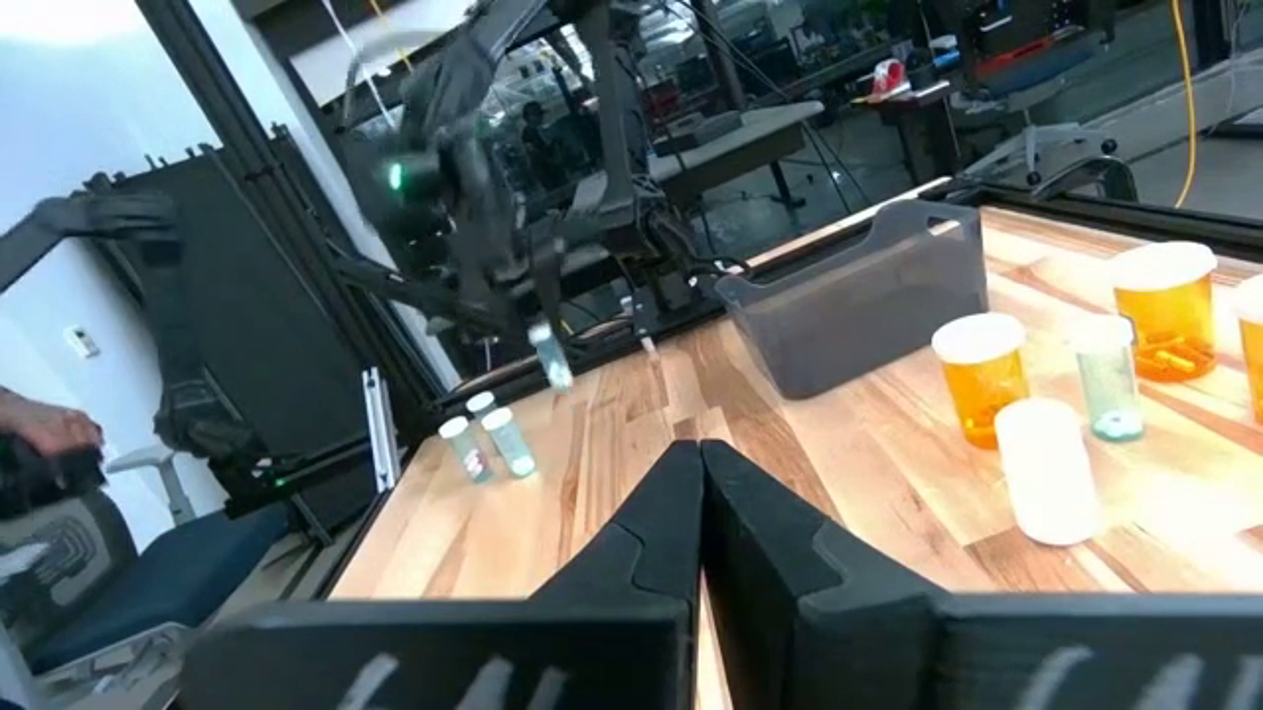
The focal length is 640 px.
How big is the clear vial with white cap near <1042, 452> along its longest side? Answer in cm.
roughly 6.7cm
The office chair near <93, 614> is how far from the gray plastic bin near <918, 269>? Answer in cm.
roughly 207.2cm
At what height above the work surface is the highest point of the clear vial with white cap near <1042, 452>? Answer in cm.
roughly 6.3cm
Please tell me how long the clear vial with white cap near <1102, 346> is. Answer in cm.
roughly 6.5cm
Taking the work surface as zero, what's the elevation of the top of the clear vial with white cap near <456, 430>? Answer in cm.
roughly 5.9cm
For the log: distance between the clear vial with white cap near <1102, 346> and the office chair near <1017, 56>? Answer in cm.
roughly 224.5cm
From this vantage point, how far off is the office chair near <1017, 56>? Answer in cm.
roughly 207.1cm
